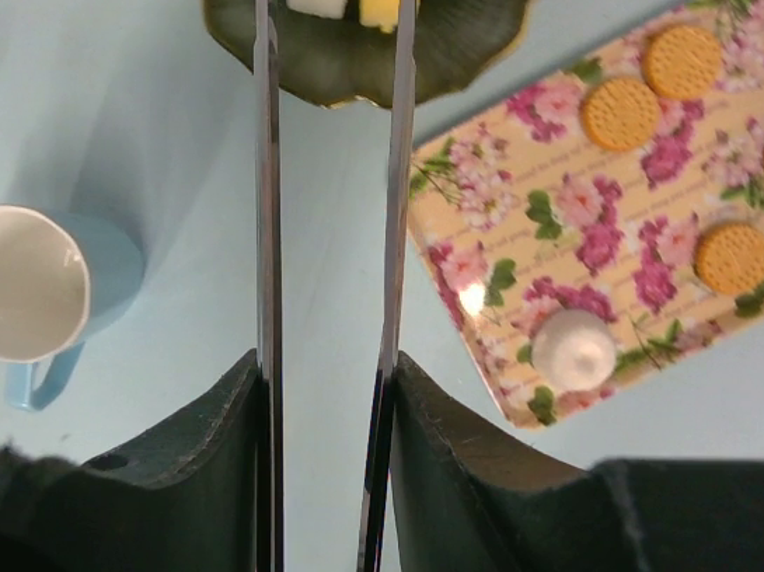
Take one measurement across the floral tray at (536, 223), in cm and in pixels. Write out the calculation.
True size ≈ 21.1 cm
Edges: (573, 66), (716, 339)
Size in pixels = √((716 − 573)² + (339 − 66)²) = 308 px
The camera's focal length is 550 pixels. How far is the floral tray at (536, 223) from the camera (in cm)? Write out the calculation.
Distance from the camera = focal length × true size ÷ size in pixels = 550 × 21.1 ÷ 308 = 37.7 cm
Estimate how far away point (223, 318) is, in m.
0.395
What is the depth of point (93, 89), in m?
0.376
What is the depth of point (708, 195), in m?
0.371
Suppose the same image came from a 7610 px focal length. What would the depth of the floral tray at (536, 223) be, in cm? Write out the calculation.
Distance from the camera = focal length × true size ÷ size in pixels = 7610 × 21.1 ÷ 308 = 521.3 cm
